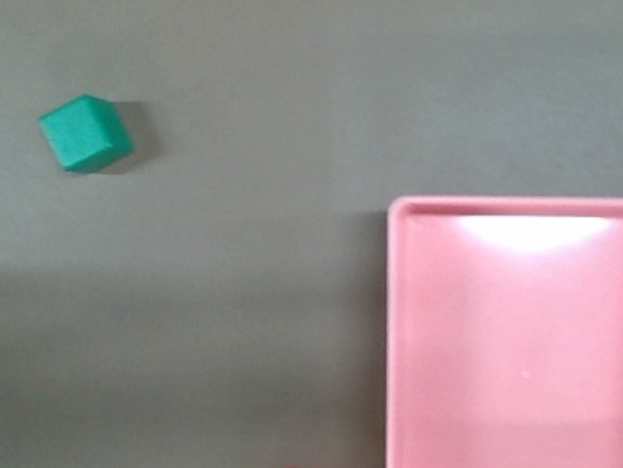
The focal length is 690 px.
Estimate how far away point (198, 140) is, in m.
0.618
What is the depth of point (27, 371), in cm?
66.5
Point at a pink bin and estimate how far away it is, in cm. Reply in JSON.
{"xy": [546, 317], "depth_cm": 61.6}
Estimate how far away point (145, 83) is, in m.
0.613
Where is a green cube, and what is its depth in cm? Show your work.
Pixel: (87, 136)
Endpoints: (53, 151), (119, 118)
Size in pixels = √((119 - 53)² + (151 - 118)²) = 74 px
True size ≈ 6.3 cm
Depth = focal length · true size / size in pixels = 690 · 6.3 / 74 = 58.7 cm
